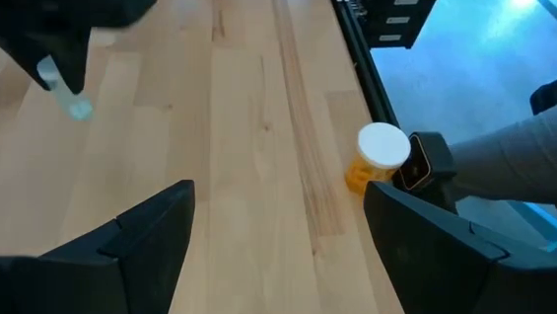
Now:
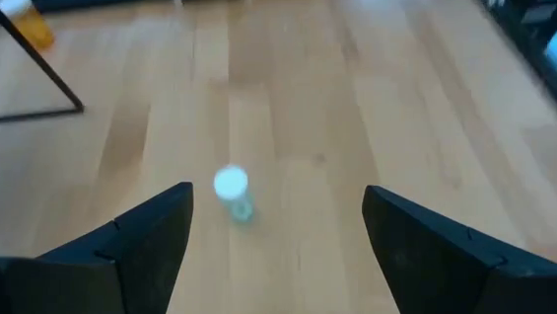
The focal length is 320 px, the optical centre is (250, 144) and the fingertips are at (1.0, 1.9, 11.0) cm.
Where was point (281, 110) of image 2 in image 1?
[149, 71]
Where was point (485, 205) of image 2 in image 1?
[283, 144]
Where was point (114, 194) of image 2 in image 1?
out of view
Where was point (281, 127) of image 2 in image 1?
[145, 83]
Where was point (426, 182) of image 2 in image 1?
[245, 127]
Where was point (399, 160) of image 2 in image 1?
[229, 112]
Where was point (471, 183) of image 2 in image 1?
[278, 128]
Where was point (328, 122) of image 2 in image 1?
[183, 82]
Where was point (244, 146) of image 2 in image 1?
[111, 96]
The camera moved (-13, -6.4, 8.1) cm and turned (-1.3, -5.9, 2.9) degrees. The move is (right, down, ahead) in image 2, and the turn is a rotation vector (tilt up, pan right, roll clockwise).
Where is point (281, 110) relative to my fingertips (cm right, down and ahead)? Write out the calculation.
Match in image 1: (149, 71)
Lens distortion: small
Without the rotation = (149, 71) rotated by (1.3, 5.9, -2.9) degrees = (180, 70)
Shift in x = 180 - 281 = -101 px
Pixels from centre = 180 - 250 = -70 px
Depth = (focal length × move right - pixels from centre × move ahead) / shift = (320 × (-13) - (-70) × 8.1) / (-101) = (-4160 - (-567)) / (-101) = -3593 / (-101) = 35.6 cm
Right of the camera = (x - centre x) × depth / focal length = (281 - 250) × 35.6 / 320 = 3.4 cm
Down from the camera = (y - centre y) × depth / focal length = (110 - 144) × 35.6 / 320 = -3.8 cm
From the fingertips = (right, down, depth) - fingertips = (3.4, -3.8, 35.6) - (1.0, 1.9, 11.0) = (2.4, -5.7, 24.6) cm
Between the fingers? no
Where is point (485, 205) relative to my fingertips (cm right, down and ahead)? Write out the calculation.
Match in image 1: (283, 144)
Lens distortion: small
Without the rotation = (283, 144) rotated by (1.3, 5.9, -2.9) degrees = (317, 134)
Shift in x = 317 - 485 = -168 px
Pixels from centre = 317 - 250 = 67 px
Depth = (focal length × move right - pixels from centre × move ahead) / shift = (320 × (-13) - 67 × 8.1) / (-168) = (-4160 - 542.7) / (-168) = -4702.7 / (-168) = 28.0 cm
Right of the camera ≈ 20.9 cm
Down from the camera ≈ 5.5 cm
From the fingertips = (right, down, depth) - fingertips = (20.9, 5.5, 28.0) - (1.0, 1.9, 11.0) = (19.9, 3.6, 17.0) cm
Between the fingers? no
